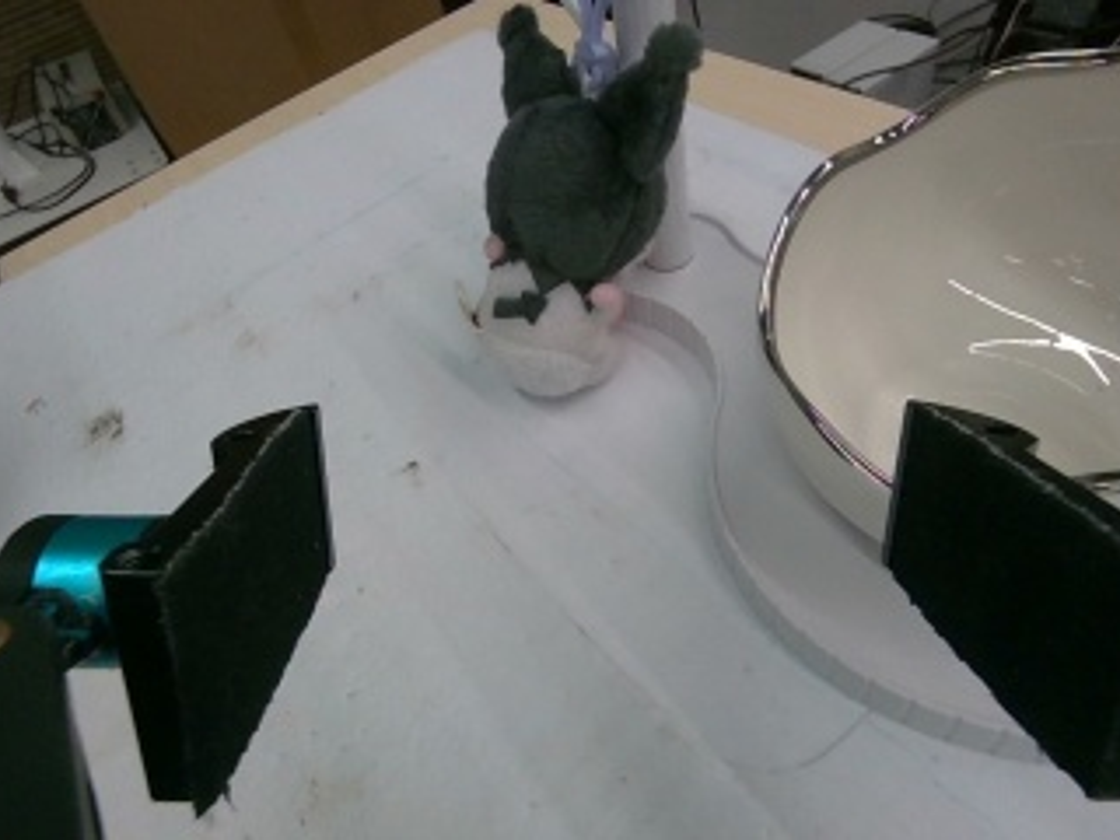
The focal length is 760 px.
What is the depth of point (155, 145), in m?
1.88
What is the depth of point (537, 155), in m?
0.24
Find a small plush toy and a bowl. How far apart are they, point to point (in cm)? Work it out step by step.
Small plush toy: at (575, 183), depth ~ 23.5 cm
Bowl: at (1020, 260), depth ~ 21.7 cm
Offset in the image plane ~ 12.9 cm
Depth offset = 23.5 - 21.7 = 1.8 cm
Distance = sqrt(offset in the image plane**2 + depth offset**2) = sqrt(12.9**2 + 1.8**2) = 13.0 cm
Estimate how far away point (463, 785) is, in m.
0.21
